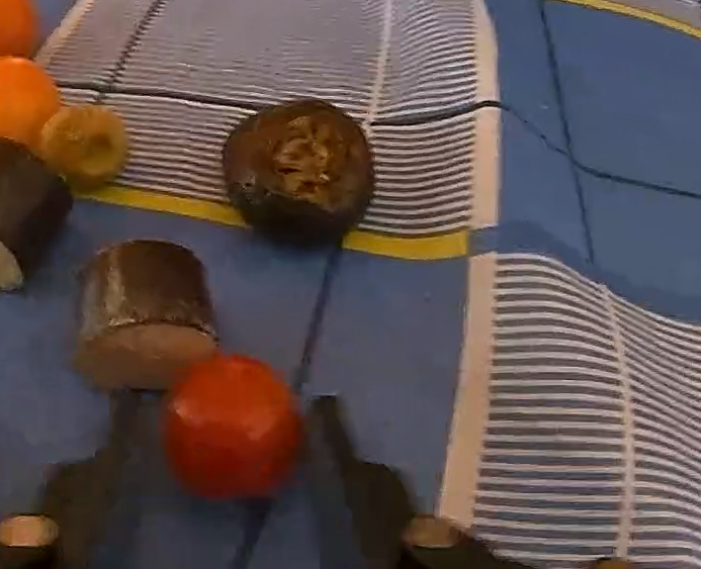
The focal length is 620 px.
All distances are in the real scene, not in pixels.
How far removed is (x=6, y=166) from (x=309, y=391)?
0.096 metres

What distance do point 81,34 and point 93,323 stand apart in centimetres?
15.9

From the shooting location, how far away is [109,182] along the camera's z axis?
0.178 m

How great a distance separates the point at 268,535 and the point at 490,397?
0.193 feet

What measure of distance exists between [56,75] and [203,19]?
6.3cm

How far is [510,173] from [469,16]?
7.3 cm

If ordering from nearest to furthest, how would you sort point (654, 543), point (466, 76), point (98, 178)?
point (654, 543) → point (98, 178) → point (466, 76)

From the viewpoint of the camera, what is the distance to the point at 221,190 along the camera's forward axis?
0.179 meters

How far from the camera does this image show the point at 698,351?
0.517ft

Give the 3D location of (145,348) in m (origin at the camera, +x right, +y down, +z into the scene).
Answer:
(-0.043, 0.014, 0.125)

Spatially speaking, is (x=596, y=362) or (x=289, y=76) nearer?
(x=596, y=362)

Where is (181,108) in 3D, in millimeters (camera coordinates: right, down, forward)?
(-56, -59, 198)

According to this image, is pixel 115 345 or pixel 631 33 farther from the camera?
pixel 631 33

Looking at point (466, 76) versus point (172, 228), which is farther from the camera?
point (466, 76)

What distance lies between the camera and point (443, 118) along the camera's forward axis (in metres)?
0.189

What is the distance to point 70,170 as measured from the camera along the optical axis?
16.3 centimetres

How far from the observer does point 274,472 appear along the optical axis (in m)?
0.113

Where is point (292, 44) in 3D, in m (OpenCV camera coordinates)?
(-0.019, -0.089, 0.219)

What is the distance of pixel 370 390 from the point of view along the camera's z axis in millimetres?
146

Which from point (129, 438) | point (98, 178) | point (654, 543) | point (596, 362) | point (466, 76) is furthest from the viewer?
point (466, 76)

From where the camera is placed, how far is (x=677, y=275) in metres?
0.172

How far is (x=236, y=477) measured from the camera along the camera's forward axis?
112mm

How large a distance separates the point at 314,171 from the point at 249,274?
3.2 cm
